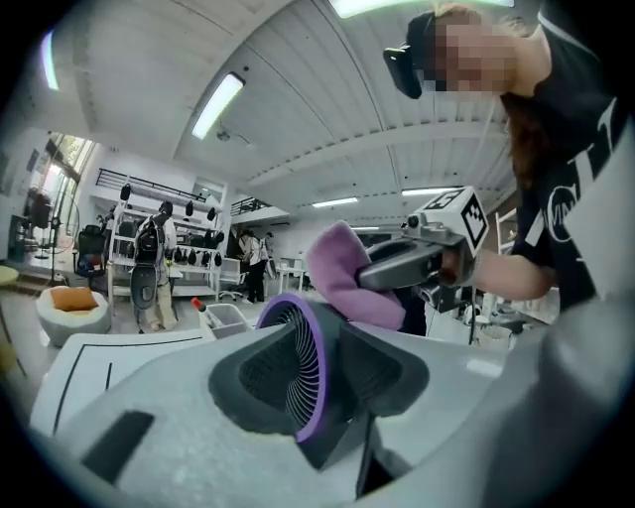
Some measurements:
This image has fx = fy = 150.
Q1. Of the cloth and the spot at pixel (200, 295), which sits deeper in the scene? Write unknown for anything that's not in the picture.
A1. The spot at pixel (200, 295).

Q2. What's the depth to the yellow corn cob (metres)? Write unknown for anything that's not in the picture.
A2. unknown

